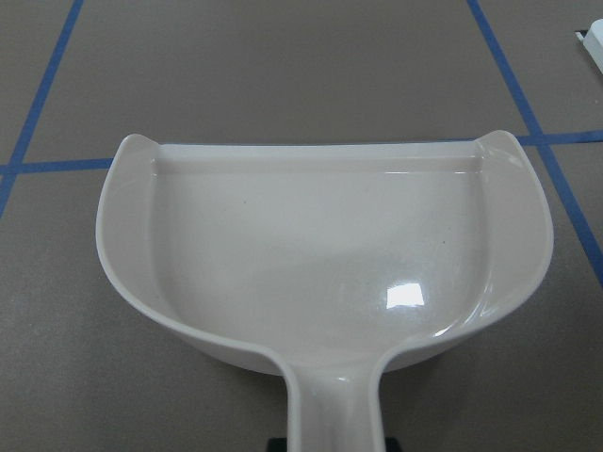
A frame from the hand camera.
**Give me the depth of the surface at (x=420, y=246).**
The photo places the surface at (x=420, y=246) at a depth of 265 millimeters.

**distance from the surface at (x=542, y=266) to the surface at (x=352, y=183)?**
distance from the surface at (x=542, y=266) to the surface at (x=352, y=183) is roughly 125 millimeters

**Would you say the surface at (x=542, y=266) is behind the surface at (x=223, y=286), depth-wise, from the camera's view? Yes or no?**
no

